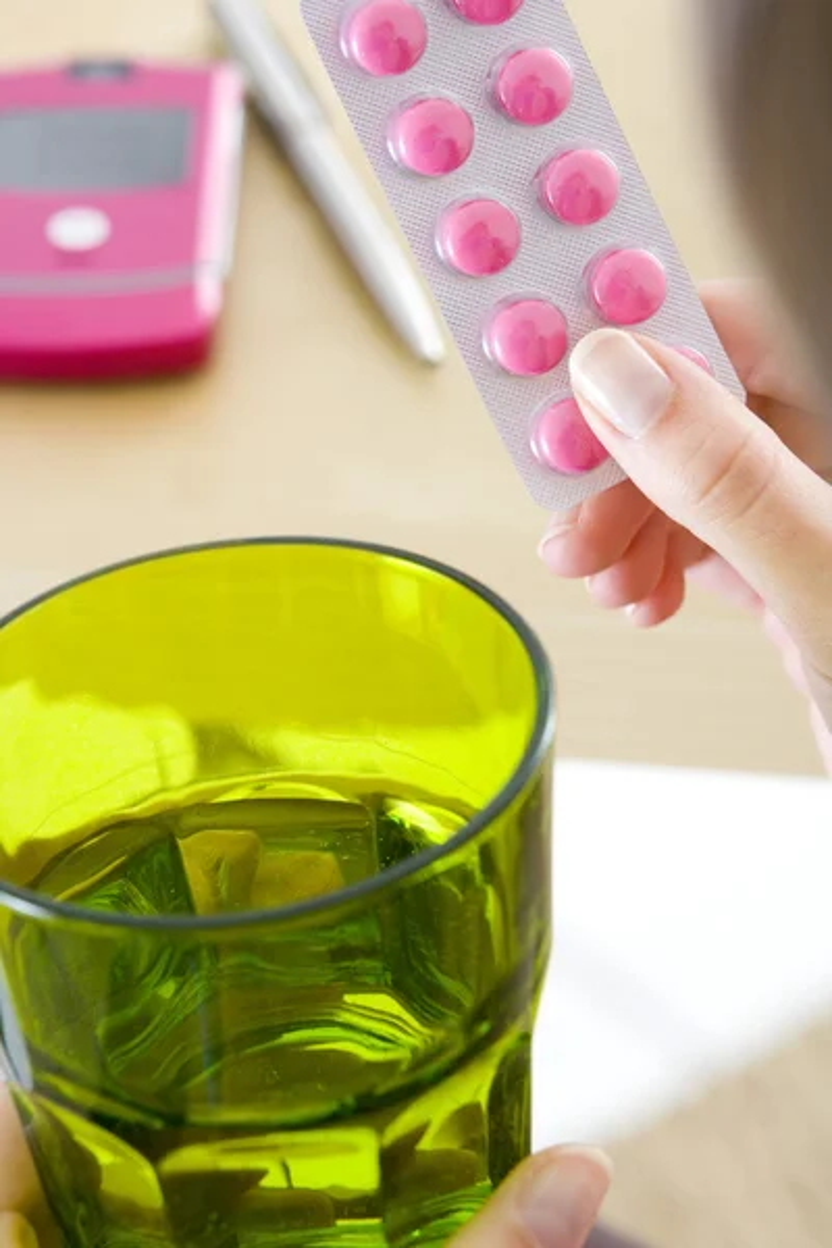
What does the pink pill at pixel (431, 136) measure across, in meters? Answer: 0.010m.
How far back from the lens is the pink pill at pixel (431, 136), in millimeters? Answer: 293mm.
